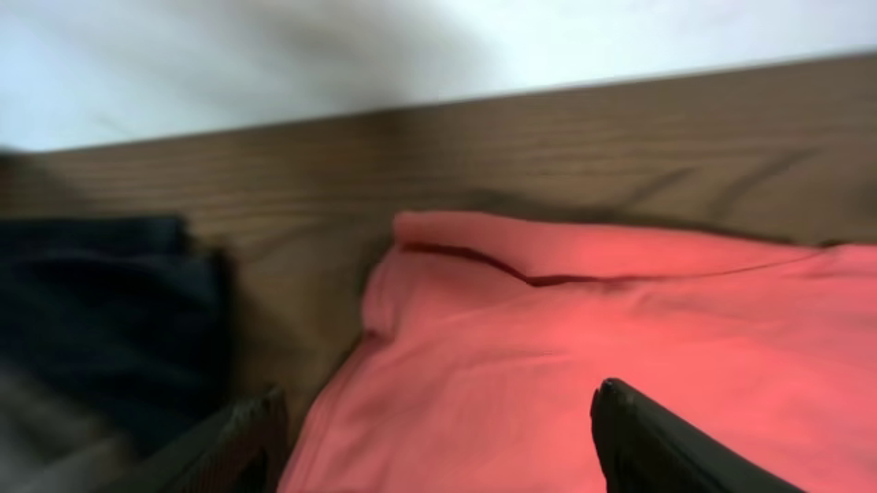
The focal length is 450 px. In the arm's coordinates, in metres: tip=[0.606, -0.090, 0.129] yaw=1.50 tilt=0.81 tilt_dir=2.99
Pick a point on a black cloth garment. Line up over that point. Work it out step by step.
Black cloth garment: pixel (114, 300)
Spot straight below the gripper: (419, 407)
Error right in the image ≈ -0.133 m
Error up in the image ≈ 0.042 m
Image right, in the arm's axes = (cos(yaw), sin(yaw)) = (cos(1.50), sin(1.50)) = (0.071, 0.997)
Image up, in the arm's axes = (-sin(yaw), cos(yaw)) = (-0.997, 0.071)
Move = error right * image right + error up * image up = -0.133 * (0.071, 0.997) + 0.042 * (-0.997, 0.071) = (-0.051, -0.130) m
Goal = tip + move = (0.606, -0.090) + (-0.051, -0.130) = (0.555, -0.220) m
Distance to move = sqrt((-0.051)^2 + (-0.130)^2) = 0.140 m
Already lined up (within 0.02 m)? 0.140 >= 0.02, so no
